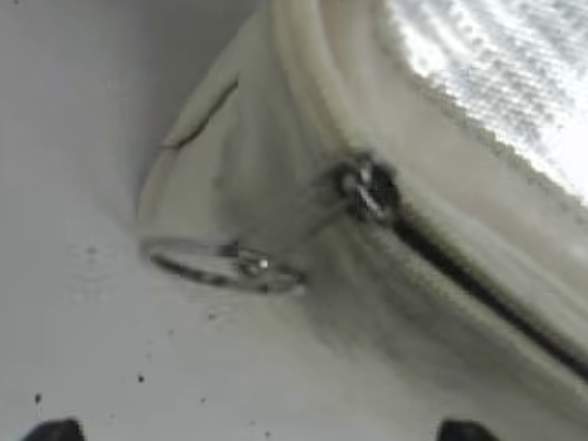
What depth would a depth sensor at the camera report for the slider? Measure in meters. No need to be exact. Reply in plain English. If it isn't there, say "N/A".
The camera sees the slider at a depth of 0.13 meters.

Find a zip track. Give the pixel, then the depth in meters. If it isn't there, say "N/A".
(568, 357), 0.14 meters

